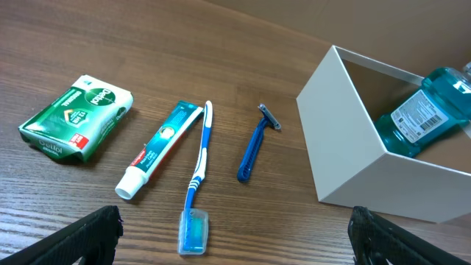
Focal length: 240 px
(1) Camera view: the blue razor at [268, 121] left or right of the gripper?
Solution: right
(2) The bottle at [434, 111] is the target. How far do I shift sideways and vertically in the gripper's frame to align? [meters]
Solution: right by 0.268 m, down by 0.042 m
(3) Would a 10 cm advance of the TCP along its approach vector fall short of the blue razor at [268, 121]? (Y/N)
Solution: Y
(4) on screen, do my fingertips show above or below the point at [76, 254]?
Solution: above
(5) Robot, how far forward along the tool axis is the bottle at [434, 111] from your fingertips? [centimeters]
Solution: about 23.0 cm
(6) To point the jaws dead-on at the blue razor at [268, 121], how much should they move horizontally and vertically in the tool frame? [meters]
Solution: right by 0.045 m, down by 0.059 m
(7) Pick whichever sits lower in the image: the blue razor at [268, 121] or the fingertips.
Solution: the fingertips
